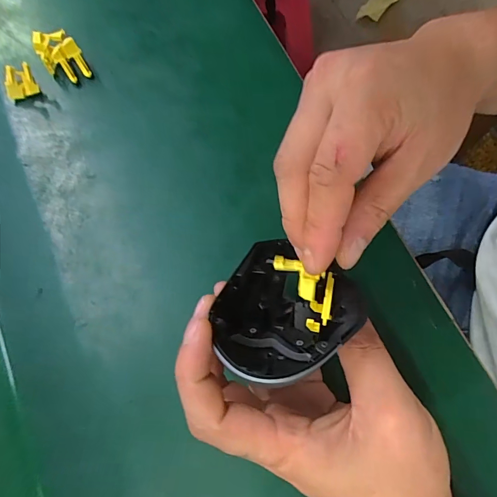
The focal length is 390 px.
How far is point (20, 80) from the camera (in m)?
0.333
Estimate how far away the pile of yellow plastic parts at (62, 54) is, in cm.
34.9
